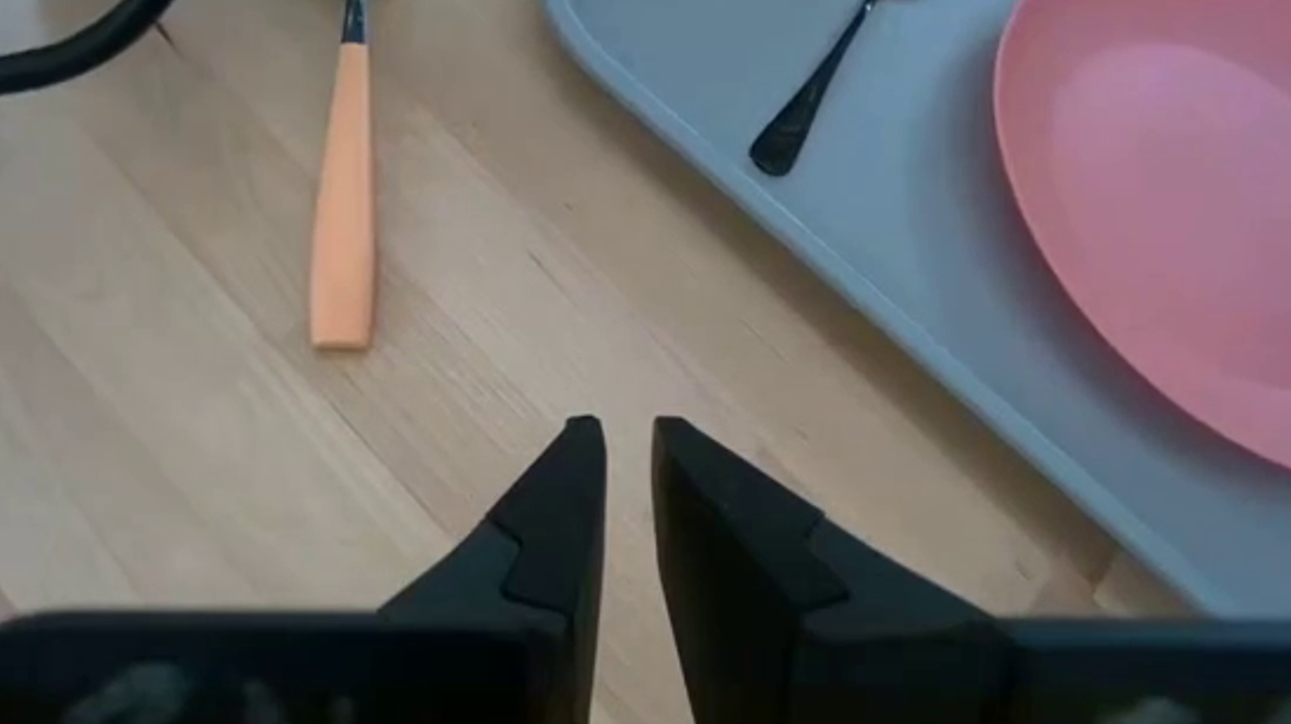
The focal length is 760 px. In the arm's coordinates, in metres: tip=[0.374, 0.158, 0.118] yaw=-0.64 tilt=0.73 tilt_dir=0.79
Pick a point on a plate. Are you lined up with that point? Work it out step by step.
Plate: pixel (1158, 50)
Spot straight below the gripper: (544, 533)
Error right in the picture ≈ 0.281 m
Error up in the picture ≈ 0.218 m
Picture right, in the arm's axes = (cos(yaw), sin(yaw)) = (cos(-0.64), sin(-0.64)) = (0.802, -0.597)
Picture up, in the arm's axes = (-sin(yaw), cos(yaw)) = (0.597, 0.802)
Move = error right × picture right + error up × picture up = 0.281 × (0.802, -0.597) + 0.218 × (0.597, 0.802) = (0.356, 0.007) m
Goal = tip + move = (0.374, 0.158) + (0.356, 0.007) = (0.730, 0.165) m
Length of the move = √(0.356² + 0.007²) = 0.356 m
Lined up (within 0.02 m)? 0.356 ≥ 0.02, so no
